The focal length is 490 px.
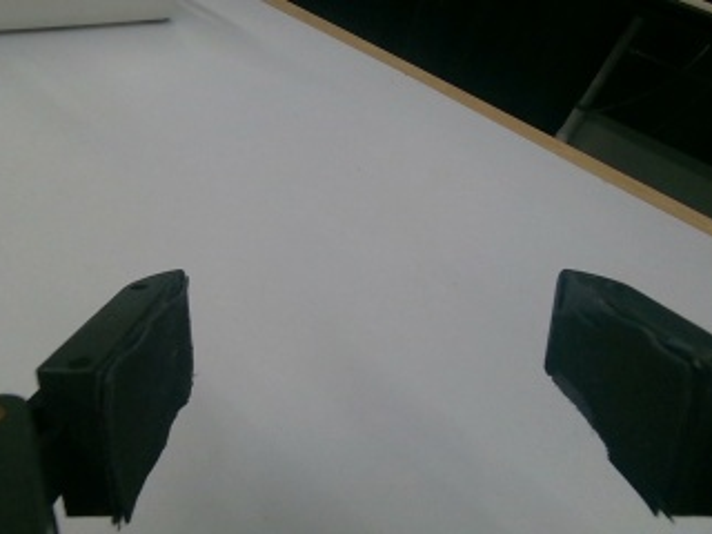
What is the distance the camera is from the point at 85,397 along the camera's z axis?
61mm

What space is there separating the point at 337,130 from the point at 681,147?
5.399 feet

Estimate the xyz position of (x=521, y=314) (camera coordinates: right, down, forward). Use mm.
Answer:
(83, 24, 247)

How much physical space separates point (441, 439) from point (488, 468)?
1.9 cm

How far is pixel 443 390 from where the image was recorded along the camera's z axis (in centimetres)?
19.7

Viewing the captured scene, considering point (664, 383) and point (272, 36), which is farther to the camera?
point (272, 36)

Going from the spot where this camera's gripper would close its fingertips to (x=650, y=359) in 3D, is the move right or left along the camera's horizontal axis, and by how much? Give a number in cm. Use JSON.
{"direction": "right", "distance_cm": 4.1}

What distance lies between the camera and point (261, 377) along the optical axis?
6.92 inches

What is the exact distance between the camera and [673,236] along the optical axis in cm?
36.4

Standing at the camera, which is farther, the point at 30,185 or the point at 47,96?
the point at 47,96

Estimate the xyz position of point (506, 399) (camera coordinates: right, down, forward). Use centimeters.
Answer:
(6.2, 5.5, 20.4)

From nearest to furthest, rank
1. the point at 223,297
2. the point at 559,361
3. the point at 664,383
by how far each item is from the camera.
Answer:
the point at 664,383, the point at 559,361, the point at 223,297

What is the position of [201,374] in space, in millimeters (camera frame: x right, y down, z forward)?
(-55, 38, 169)

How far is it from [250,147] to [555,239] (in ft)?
0.651

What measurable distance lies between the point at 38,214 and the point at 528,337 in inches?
9.02

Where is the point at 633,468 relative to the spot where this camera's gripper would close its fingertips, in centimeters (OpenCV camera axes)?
(4.1, 2.5, -3.6)

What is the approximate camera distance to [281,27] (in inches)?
18.15

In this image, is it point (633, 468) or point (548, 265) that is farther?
point (548, 265)

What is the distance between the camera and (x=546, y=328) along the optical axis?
246mm

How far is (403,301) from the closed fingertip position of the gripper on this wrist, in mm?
118

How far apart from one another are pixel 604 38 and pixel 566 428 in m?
1.747

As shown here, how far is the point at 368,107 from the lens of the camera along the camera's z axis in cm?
37.9

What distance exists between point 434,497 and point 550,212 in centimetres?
23.5

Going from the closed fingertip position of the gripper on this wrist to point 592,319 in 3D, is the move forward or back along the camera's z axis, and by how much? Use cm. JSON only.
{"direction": "back", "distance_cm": 2.9}

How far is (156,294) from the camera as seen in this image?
3.24 inches

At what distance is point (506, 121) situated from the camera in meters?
0.504

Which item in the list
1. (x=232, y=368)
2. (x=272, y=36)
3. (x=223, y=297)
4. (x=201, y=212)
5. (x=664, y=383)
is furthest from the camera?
(x=272, y=36)
